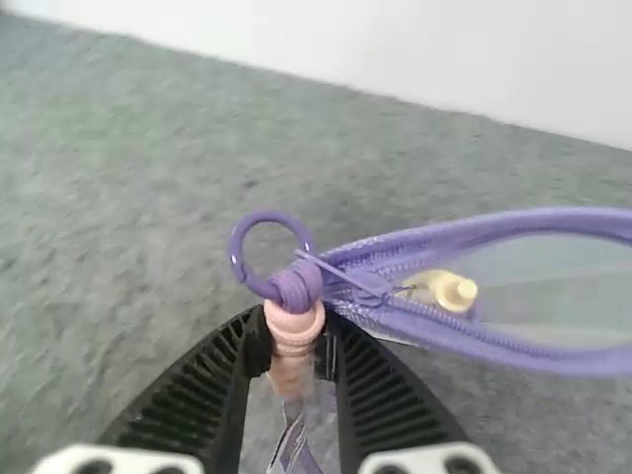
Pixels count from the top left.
Prompt: How far away from the viewer does pixel 273,416 sit?
Response: 10.3 inches.

Prompt: Tell me which of pixel 150,132 and pixel 368,277 is more distant from the lens.
Response: Pixel 150,132.

Prompt: How far back from the lens is pixel 507,147?
Response: 16.3 inches.

Prompt: Is pixel 387,137 less than 7 inches from the camera?
Response: No.

Prompt: At what distance from the camera does pixel 61,278 appear?
Response: 12.1 inches.

